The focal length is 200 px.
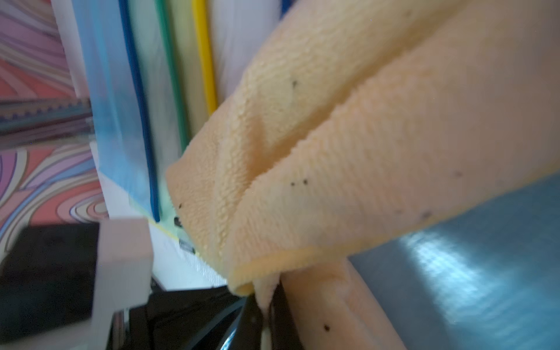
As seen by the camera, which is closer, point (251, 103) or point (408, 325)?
point (251, 103)

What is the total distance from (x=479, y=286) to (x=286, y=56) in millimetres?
123

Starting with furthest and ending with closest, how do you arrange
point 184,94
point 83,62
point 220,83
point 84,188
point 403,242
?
point 84,188
point 83,62
point 184,94
point 220,83
point 403,242

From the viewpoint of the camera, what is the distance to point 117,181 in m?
0.384

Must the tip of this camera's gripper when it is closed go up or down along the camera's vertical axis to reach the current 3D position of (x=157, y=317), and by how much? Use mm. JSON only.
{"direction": "down", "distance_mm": 41}

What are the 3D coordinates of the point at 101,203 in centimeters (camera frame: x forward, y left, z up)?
(55.6, 48.7, -7.7)

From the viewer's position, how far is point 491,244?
0.083m

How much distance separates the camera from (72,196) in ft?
1.679

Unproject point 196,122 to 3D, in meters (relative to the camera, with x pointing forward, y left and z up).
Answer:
(0.181, 0.071, 0.045)

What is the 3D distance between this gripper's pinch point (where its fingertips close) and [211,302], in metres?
0.090

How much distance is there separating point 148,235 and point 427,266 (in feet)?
0.463

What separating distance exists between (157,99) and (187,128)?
0.058 metres

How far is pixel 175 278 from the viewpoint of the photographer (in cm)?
32.7

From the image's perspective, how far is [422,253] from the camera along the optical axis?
0.325 ft

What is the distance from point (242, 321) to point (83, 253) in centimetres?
7.0

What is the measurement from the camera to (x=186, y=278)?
0.296 m

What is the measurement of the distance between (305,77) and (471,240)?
0.099m

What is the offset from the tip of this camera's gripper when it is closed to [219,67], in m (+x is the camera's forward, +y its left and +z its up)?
(0.054, 0.045, 0.127)

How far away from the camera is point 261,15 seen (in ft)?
0.383

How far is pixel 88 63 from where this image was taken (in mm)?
330

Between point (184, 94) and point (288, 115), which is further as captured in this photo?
point (184, 94)

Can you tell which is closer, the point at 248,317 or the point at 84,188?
the point at 248,317

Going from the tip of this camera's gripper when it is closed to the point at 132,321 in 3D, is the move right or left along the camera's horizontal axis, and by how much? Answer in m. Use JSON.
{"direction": "left", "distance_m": 0.098}

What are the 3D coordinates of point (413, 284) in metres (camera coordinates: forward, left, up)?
(0.105, -0.076, -0.055)

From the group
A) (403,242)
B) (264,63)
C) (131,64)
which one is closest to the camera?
(264,63)

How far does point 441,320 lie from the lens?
0.100 m
